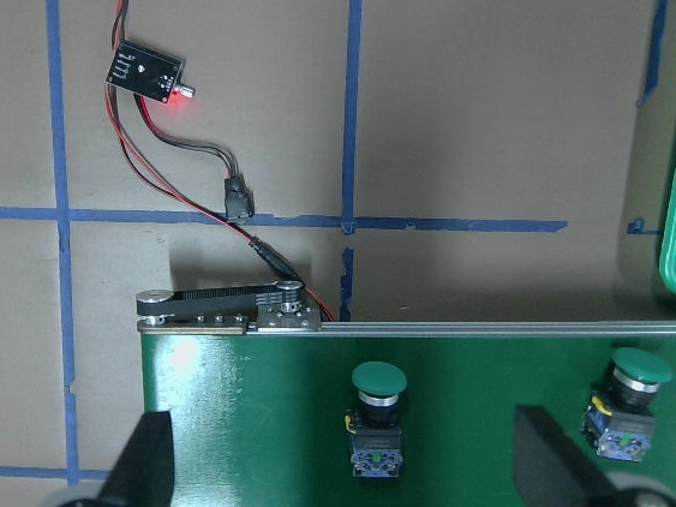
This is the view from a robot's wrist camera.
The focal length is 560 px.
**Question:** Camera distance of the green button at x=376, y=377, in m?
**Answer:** 0.405 metres

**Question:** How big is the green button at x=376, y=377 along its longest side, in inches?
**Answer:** 1.5 inches

